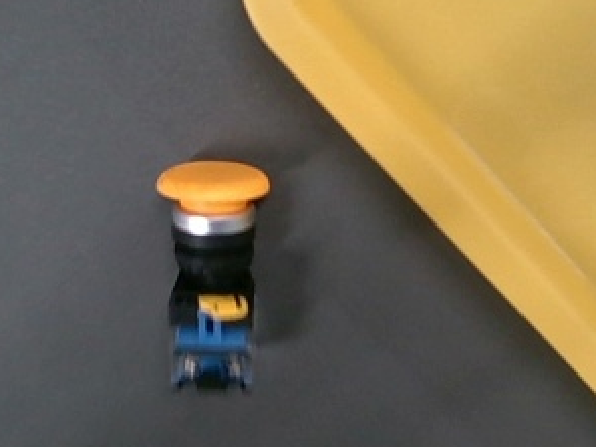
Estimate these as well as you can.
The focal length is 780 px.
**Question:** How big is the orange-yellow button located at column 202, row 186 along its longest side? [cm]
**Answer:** 3.6 cm.

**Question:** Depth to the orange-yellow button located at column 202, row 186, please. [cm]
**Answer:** 25.4 cm.

